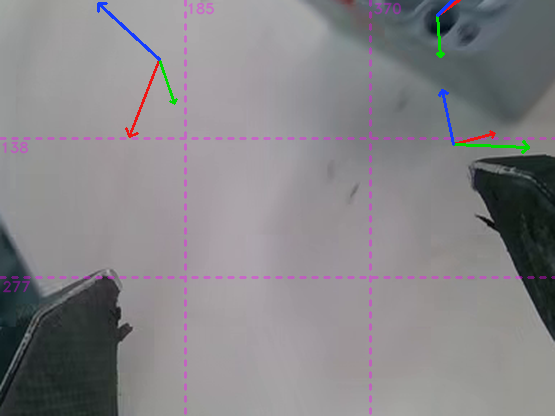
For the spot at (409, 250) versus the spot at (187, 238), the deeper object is the spot at (187, 238).
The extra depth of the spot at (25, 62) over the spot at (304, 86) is 3.3 inches.
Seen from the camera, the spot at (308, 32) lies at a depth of 8.0 inches.
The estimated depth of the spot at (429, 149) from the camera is 6.7 inches.
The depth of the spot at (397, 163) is 6.8 inches.
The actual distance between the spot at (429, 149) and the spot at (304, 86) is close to 2.0 inches.
